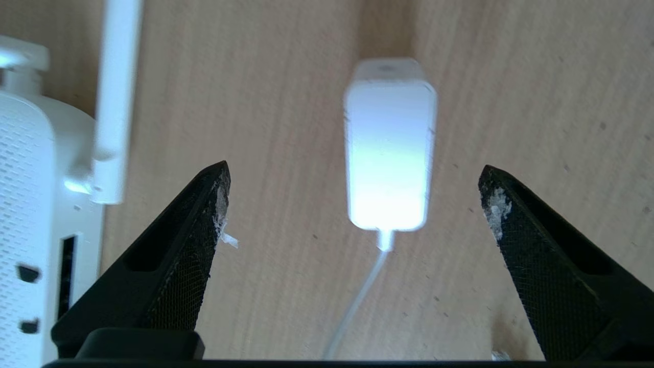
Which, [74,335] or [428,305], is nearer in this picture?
[74,335]

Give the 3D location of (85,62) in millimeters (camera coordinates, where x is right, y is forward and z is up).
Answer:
(-161, 218, 85)

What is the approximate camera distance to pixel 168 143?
0.715 feet

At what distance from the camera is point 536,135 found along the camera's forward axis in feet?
0.59

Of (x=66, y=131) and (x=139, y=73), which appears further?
(x=139, y=73)

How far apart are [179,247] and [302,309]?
0.16m

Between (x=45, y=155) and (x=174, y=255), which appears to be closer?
(x=174, y=255)

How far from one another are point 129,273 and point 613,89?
0.23 meters

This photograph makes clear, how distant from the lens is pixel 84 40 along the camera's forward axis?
217 millimetres

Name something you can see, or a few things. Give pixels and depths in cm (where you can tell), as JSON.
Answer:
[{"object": "white adapter", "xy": [390, 148]}, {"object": "white router", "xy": [30, 214], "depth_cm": 20.0}]

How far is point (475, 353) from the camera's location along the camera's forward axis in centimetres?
20.2

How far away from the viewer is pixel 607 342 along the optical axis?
0.207 ft

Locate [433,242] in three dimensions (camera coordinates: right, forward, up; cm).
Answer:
(6.3, 19.8, -3.2)

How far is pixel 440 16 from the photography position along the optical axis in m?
0.18

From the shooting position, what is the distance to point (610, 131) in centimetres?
17.4

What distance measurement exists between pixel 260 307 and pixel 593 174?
214mm

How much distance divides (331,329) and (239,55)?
0.18 m

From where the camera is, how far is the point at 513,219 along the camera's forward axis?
0.314ft
